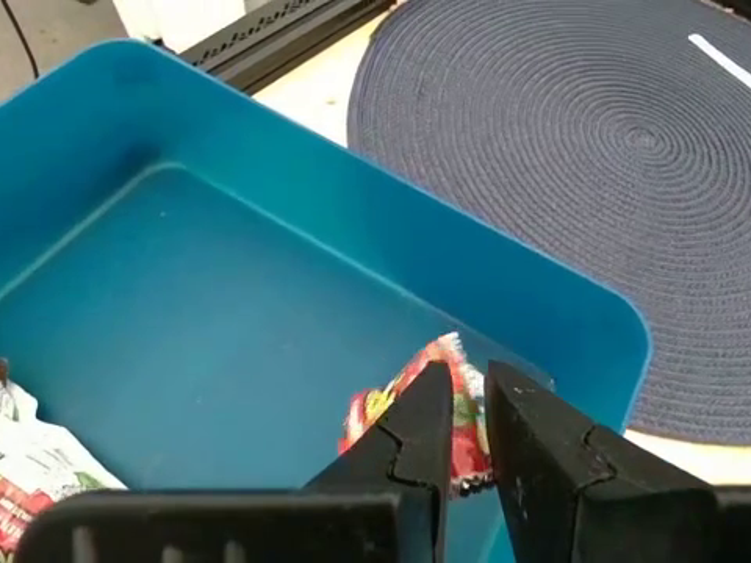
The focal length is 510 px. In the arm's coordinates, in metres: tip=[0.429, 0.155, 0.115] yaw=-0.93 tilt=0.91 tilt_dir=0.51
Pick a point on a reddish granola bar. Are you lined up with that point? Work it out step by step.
Reddish granola bar: at (467, 444)
Going straight down, the gripper lands at: (395, 481)
Offset right in the picture ≈ -0.002 m
Offset up in the picture ≈ -0.016 m, after correcting for the viewing angle (in raw pixels, the point is above the landing spot)
Picture right, in the arm's axes = (cos(yaw), sin(yaw)) = (cos(-0.93), sin(-0.93)) = (0.598, -0.802)
Picture up, in the arm's axes = (-sin(yaw), cos(yaw)) = (0.802, 0.598)
Move = offset right * picture right + offset up * picture up = -0.002 * (0.598, -0.802) + (-0.016) * (0.802, 0.598) = (-0.014, -0.008) m
Goal = tip + move = (0.429, 0.155) + (-0.014, -0.008) = (0.415, 0.147) m
Length of the move = sqrt((-0.014)^2 + (-0.008)^2) = 0.016 m
Lined up (within 0.02 m)? 0.016 < 0.02, so yes
